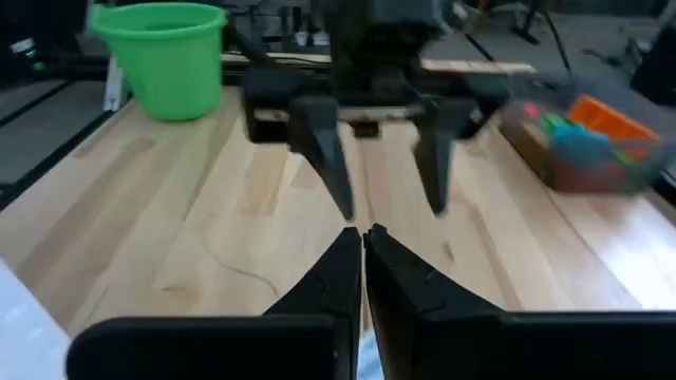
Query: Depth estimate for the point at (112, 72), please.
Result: Close to 20.7 inches.
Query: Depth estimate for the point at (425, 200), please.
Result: Close to 15.0 inches.
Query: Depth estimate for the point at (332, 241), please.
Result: Close to 13.0 inches.
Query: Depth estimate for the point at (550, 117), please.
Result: Close to 18.2 inches.
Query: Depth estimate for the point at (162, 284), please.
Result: Close to 11.2 inches.
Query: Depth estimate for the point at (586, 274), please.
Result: Close to 12.1 inches.
